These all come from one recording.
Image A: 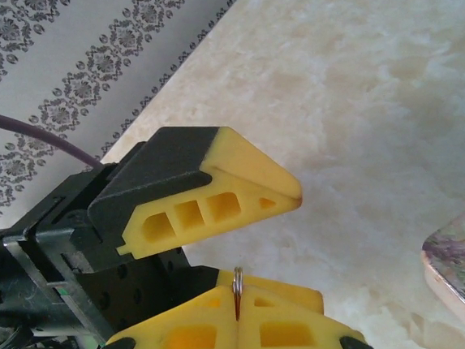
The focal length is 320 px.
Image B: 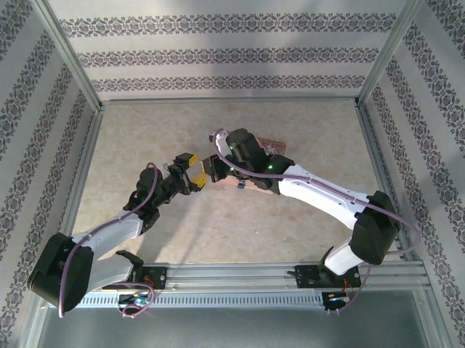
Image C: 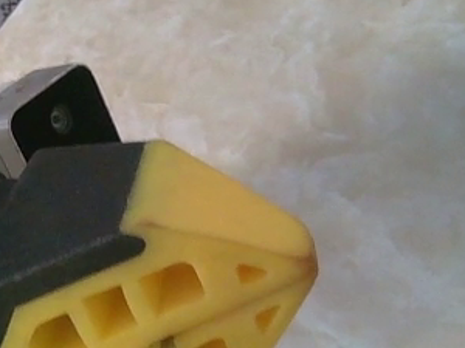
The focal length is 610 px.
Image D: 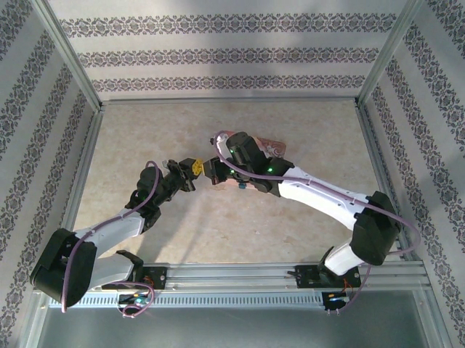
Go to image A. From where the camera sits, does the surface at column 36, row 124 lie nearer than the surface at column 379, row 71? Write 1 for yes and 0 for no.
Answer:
0
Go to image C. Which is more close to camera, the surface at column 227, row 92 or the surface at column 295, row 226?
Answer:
The surface at column 295, row 226.
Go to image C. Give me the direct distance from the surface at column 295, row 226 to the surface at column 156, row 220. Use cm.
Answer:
3.4 centimetres.
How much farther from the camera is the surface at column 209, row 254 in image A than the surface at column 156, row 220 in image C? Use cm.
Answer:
27.2 centimetres.
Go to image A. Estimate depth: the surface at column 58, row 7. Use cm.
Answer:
48.6 centimetres.
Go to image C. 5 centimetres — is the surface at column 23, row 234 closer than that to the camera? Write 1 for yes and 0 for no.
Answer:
0
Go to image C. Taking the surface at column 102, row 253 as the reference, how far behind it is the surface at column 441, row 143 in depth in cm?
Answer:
23.7 centimetres.
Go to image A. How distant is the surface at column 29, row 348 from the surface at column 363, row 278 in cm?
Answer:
37.7 centimetres.
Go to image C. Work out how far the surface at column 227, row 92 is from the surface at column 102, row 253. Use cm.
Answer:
31.5 centimetres.
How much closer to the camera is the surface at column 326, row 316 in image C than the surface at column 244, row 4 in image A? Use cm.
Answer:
25.5 centimetres.
